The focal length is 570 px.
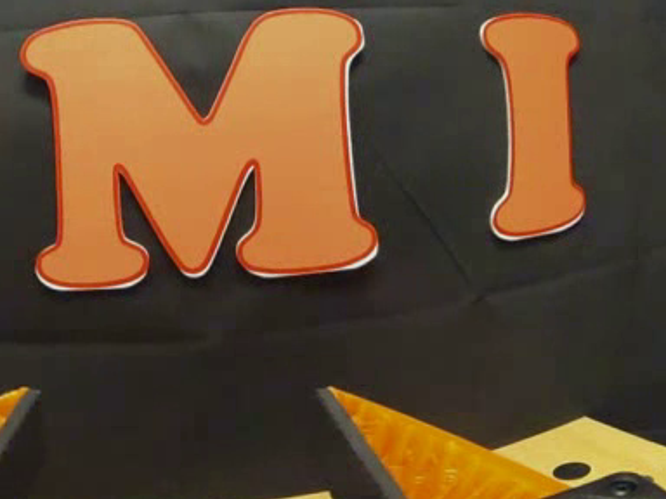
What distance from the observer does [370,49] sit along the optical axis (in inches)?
17.45

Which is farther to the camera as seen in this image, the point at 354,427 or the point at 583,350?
the point at 583,350

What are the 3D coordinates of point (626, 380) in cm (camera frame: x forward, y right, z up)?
(61.8, 38.1, -19.7)

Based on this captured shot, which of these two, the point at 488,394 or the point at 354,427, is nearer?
the point at 354,427

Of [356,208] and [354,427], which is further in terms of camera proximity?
[356,208]

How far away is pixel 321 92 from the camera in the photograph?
43.7 centimetres

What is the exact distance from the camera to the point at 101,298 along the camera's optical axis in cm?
42.7

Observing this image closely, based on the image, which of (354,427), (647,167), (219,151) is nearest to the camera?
(354,427)

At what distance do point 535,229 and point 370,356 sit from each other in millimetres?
207

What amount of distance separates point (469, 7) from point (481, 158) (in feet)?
0.519

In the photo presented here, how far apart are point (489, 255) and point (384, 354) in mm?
143

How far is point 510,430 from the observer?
1.854ft

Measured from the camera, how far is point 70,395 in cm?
43.5

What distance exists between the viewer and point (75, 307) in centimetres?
42.3

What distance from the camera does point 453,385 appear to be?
537 mm

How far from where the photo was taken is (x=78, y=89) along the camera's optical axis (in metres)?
0.382

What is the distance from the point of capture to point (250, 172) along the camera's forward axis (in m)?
0.431

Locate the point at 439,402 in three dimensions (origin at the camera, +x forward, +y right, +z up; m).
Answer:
(0.535, 0.113, -0.174)

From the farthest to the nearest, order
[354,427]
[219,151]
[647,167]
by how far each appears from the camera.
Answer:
[647,167]
[219,151]
[354,427]

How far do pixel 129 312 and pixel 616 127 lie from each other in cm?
53.9

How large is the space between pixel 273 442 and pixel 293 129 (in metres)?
0.322

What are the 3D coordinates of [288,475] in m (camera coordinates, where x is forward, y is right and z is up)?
(0.501, -0.028, -0.250)

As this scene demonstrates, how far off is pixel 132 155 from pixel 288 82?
0.143m
